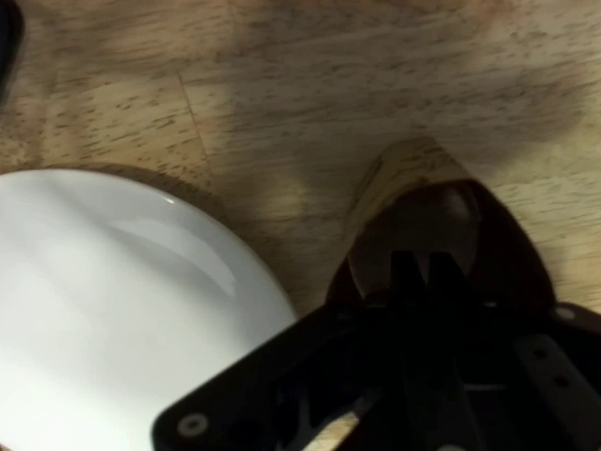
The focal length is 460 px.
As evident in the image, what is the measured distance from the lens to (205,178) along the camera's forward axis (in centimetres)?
18.4

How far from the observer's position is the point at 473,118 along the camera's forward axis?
0.160m

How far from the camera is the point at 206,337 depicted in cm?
20.6

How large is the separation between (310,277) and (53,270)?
10.5 centimetres

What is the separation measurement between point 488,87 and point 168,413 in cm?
13.9

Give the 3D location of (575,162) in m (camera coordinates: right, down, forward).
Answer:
(0.101, -0.023, 0.162)

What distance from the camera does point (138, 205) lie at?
0.178 m

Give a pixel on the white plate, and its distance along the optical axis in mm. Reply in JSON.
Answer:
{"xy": [80, 295], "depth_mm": 205}

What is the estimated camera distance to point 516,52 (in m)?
0.149

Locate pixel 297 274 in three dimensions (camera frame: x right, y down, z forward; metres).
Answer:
(-0.001, 0.021, 0.198)

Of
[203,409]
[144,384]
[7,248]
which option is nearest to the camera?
[203,409]

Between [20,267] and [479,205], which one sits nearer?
[479,205]

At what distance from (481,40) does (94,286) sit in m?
0.179

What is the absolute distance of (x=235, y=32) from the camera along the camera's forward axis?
0.159 metres

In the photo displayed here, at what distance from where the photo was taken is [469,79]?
155 millimetres

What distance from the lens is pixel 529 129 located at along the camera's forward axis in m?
0.159

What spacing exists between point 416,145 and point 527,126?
0.133ft

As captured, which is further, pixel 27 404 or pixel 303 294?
pixel 27 404
